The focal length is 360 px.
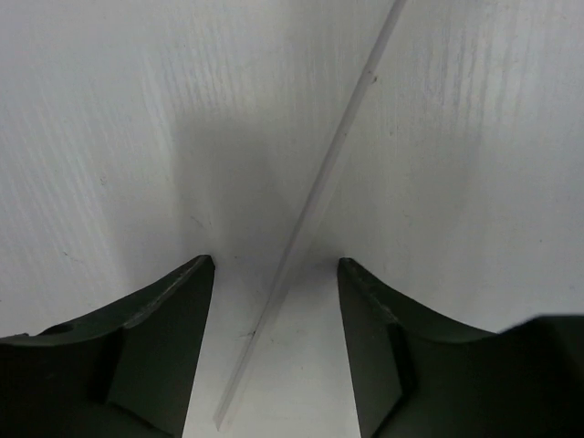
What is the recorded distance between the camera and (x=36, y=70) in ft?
0.394

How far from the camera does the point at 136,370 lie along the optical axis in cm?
7.7

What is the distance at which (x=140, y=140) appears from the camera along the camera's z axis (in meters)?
0.130

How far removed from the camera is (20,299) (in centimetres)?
15.8

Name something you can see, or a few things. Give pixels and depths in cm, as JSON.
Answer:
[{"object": "long thin pale chopstick", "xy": [305, 214], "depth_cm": 14.3}]

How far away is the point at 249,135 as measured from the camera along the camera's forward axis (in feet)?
0.427

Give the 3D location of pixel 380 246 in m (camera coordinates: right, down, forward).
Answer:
(0.039, 0.009, 0.150)

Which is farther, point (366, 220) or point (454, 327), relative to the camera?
point (366, 220)

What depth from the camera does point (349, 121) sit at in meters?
0.129

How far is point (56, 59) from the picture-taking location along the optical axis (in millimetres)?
119

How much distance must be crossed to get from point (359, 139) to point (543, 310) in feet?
0.402

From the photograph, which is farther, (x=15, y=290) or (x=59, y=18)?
(x=15, y=290)

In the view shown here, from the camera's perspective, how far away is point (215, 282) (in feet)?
0.510

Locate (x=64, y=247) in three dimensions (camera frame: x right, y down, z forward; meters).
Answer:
(-0.093, 0.010, 0.147)

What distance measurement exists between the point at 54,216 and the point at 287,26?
115mm

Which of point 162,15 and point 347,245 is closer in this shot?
point 162,15

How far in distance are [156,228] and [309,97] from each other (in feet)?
0.260
